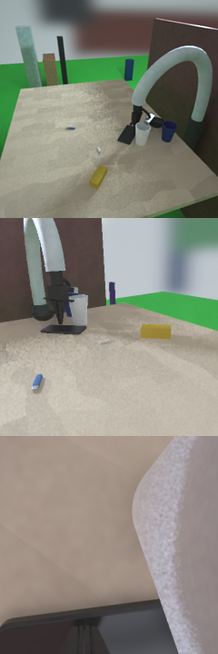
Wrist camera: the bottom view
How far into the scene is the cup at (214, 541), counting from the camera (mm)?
14 mm
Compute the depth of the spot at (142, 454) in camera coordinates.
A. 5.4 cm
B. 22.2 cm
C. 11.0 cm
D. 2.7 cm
C. 11.0 cm
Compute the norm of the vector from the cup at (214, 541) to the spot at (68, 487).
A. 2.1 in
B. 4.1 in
B. 4.1 in
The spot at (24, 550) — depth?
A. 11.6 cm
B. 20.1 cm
A. 11.6 cm
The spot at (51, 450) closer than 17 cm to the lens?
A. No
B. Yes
B. Yes
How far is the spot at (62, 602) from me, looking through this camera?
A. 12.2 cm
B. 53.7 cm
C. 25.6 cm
A. 12.2 cm
